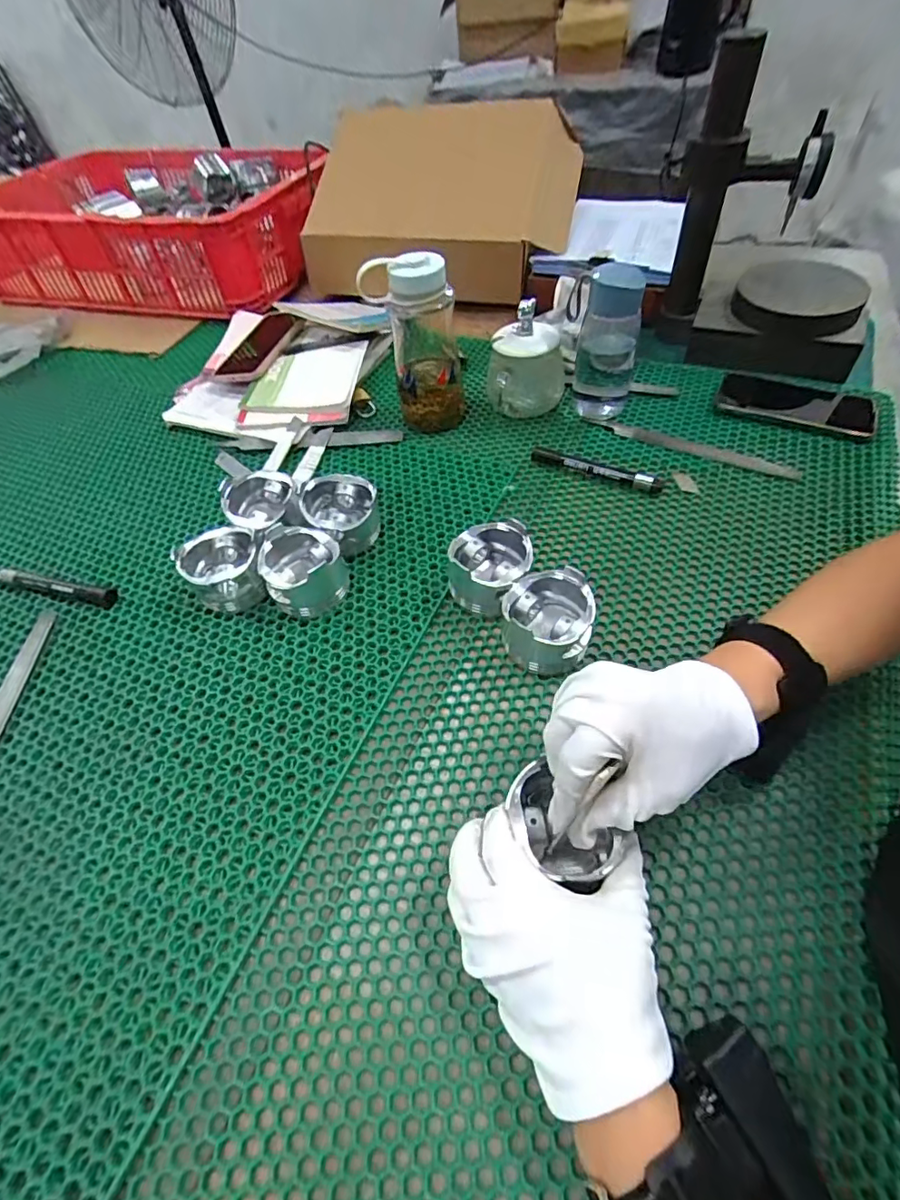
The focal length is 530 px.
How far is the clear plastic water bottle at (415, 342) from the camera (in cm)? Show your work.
Opposite edges: (394, 256), (443, 432)
True size: about 20.9 cm
Size in the image = sqrt((443 - 394)^2 + (432 - 256)^2) = 183 px
Distance from the camera = focal length * true size / size in the image = 530 * 20.9 / 183 = 60.5 cm
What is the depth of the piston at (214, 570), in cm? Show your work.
Opposite edges: (175, 570), (257, 570)
True size: about 7.7 cm
Size in the image = 257 - 175 = 82 px
Distance from the camera = focal length * true size / size in the image = 530 * 7.7 / 82 = 49.8 cm
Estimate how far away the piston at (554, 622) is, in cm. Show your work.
Opposite edges: (547, 570), (547, 678)
True size: about 9.0 cm
Size in the image = 678 - 570 = 108 px
Distance from the camera = focal length * true size / size in the image = 530 * 9.0 / 108 = 44.2 cm
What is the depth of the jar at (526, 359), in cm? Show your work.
Opposite edges: (526, 299), (525, 419)
True size: about 14.5 cm
Size in the image = sqrt((526 - 525)^2 + (419 - 299)^2) = 120 px
Distance from the camera = focal length * true size / size in the image = 530 * 14.5 / 120 = 64.0 cm
